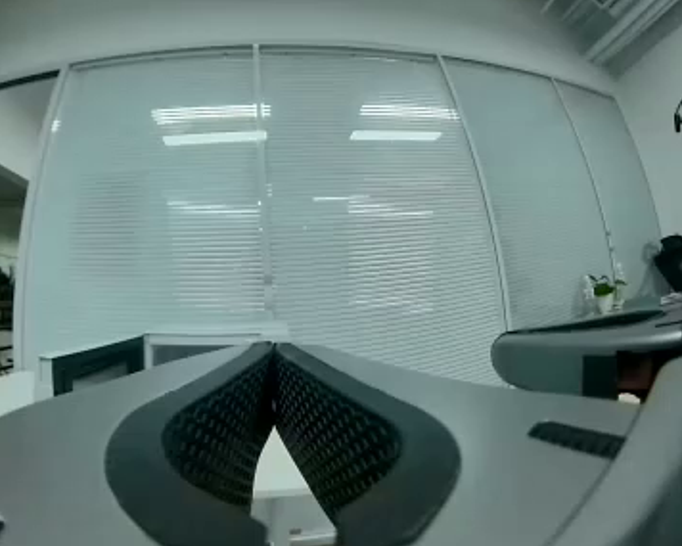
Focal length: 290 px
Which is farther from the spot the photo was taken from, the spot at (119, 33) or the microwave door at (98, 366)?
The spot at (119, 33) is the farther one.
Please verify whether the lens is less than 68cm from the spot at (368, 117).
Nope
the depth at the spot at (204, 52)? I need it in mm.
It's about 1086mm away.
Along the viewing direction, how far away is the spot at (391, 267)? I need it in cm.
125.6cm from the camera.
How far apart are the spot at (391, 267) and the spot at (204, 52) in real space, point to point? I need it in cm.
I'd say 142.7cm.
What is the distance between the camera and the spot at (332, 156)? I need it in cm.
The camera is 122.5cm from the spot at (332, 156).
